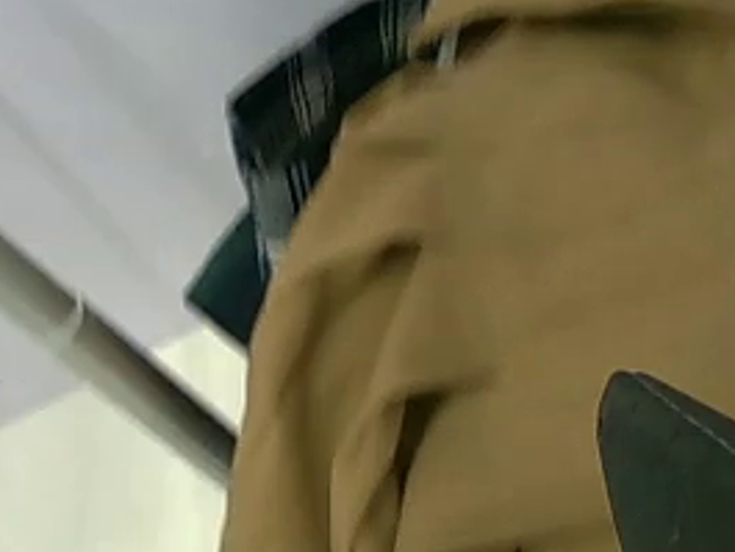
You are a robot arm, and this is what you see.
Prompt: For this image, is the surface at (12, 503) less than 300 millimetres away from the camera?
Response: no

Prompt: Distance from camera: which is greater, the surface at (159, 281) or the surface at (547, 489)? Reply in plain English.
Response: Farther: the surface at (159, 281)

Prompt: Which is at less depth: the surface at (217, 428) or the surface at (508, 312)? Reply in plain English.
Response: The surface at (508, 312) is nearer the lens.

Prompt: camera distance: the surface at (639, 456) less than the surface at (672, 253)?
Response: yes

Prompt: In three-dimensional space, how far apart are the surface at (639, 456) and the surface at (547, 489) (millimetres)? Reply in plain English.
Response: About 190 millimetres, straight-line.

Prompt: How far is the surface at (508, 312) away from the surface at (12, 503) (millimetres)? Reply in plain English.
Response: Close to 491 millimetres.

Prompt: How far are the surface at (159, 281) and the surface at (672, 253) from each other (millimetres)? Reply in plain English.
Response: I get 444 millimetres.

